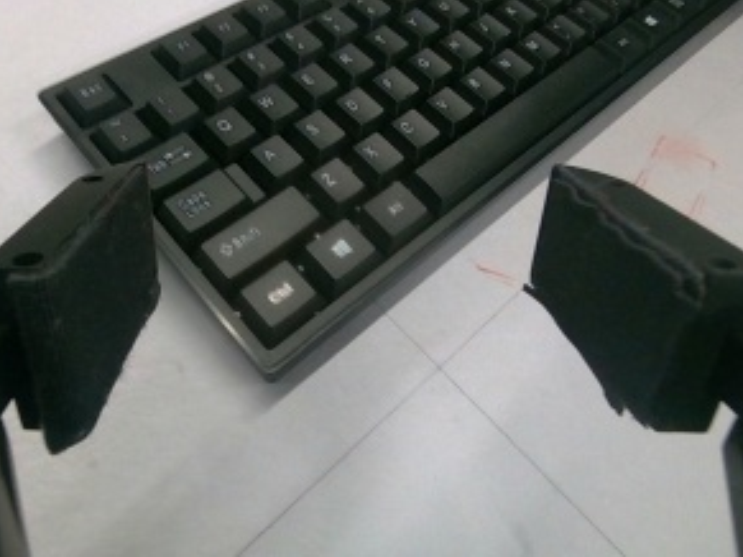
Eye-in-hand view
Q: Is the Ctrl key at (279, 300) over 0.9 cm wide?
(a) Yes
(b) No
A: a
Q: The Ctrl key at (279, 300) stays where it is. Does the keyboard at (330, 118) need to move up or down in the image to get there?
(a) down
(b) up
A: a
